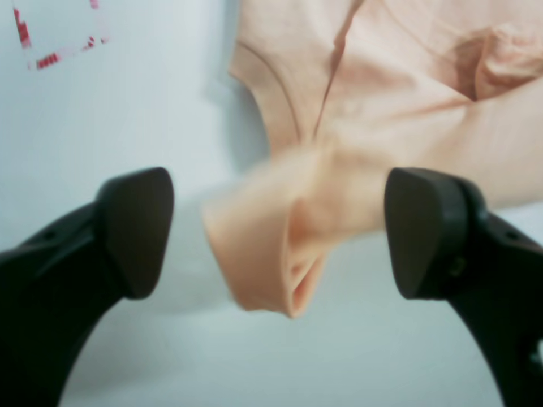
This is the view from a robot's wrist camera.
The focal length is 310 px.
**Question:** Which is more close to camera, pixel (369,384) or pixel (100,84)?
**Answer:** pixel (369,384)

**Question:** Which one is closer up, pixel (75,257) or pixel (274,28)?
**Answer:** pixel (75,257)

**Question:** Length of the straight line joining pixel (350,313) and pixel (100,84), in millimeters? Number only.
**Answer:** 270

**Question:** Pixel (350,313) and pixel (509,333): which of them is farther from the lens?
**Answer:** pixel (350,313)

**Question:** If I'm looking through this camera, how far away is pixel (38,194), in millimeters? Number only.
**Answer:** 278

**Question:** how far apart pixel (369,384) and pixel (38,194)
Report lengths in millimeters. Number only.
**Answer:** 312

